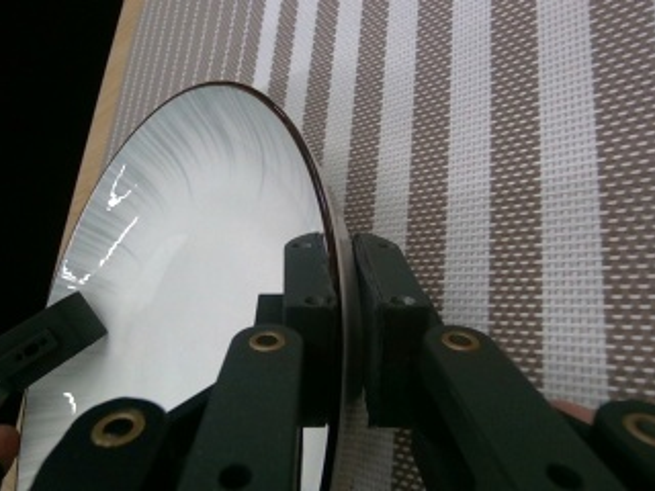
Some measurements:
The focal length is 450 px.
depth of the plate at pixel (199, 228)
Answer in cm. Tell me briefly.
Depth: 17.6 cm.

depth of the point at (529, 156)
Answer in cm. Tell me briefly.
Depth: 10.8 cm.

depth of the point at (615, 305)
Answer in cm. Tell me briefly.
Depth: 9.0 cm.

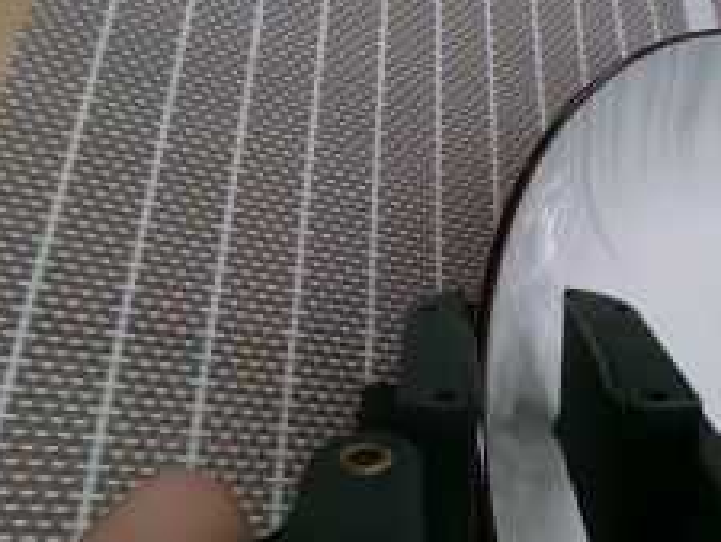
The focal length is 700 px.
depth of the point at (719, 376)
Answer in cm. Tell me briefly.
Depth: 12.5 cm.

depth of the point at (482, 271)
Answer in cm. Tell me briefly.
Depth: 13.1 cm.

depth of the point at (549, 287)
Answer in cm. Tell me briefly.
Depth: 11.5 cm.

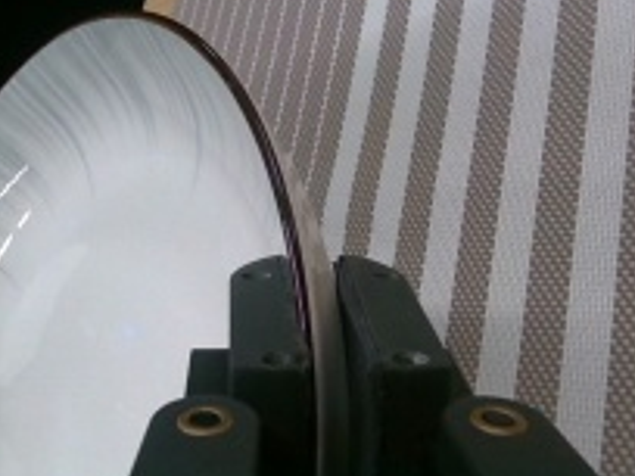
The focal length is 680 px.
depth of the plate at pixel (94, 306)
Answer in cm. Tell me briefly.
Depth: 17.5 cm.

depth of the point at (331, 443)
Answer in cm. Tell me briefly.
Depth: 7.9 cm.

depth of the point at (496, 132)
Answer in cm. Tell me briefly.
Depth: 21.3 cm.

